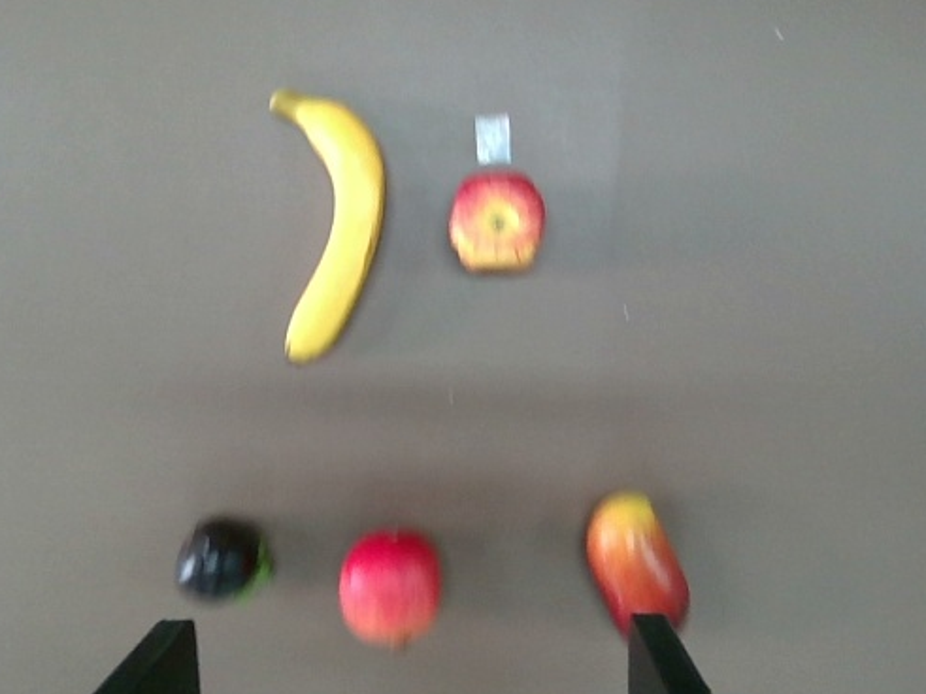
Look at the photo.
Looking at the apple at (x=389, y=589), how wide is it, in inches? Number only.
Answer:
2.9
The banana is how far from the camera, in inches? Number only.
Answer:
19.7
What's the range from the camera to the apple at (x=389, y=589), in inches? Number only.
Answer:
20.5
